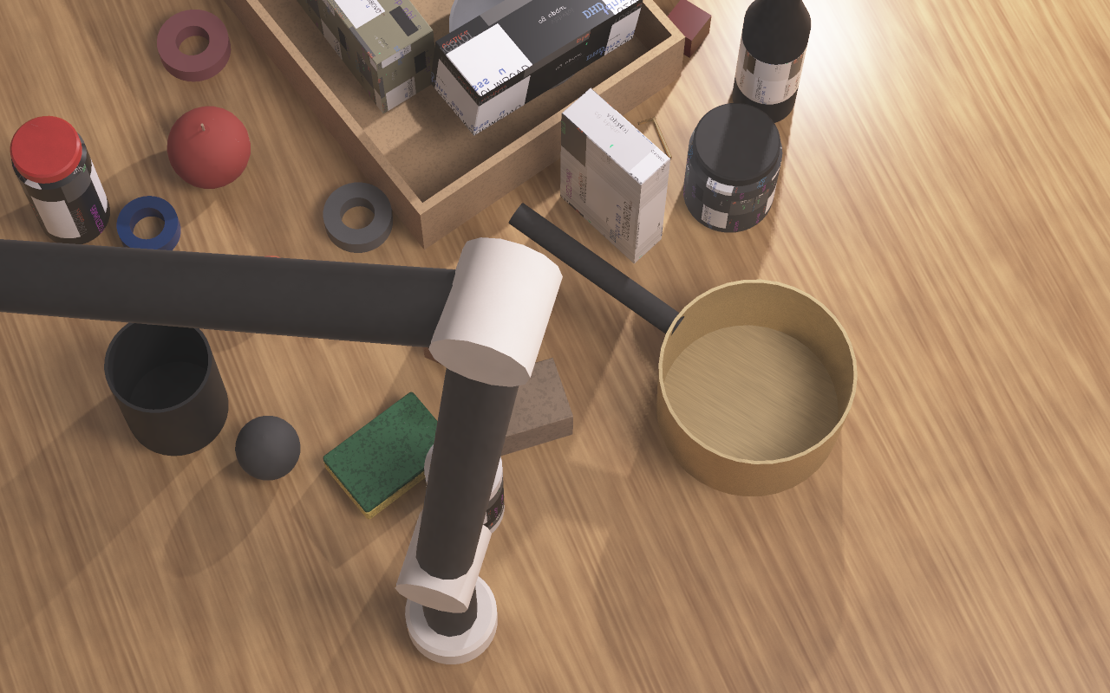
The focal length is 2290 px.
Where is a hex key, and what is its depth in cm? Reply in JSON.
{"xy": [659, 133], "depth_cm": 214.5}
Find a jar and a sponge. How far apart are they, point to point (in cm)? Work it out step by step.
Jar: at (732, 167), depth ≈ 201.3 cm
Sponge: at (384, 456), depth ≈ 200.1 cm
Difference across the image ≈ 39.6 cm
Depth difference = 201.3 - 200.1 = 1.2 cm
Distance = sqrt(difference across the image^2 + depth difference^2) = sqrt(39.6^2 + 1.2^2) = 39.6 cm
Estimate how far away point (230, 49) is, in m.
2.176
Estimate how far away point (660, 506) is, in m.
2.011
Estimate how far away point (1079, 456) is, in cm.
203.0
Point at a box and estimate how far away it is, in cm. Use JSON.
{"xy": [613, 175], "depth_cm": 197.9}
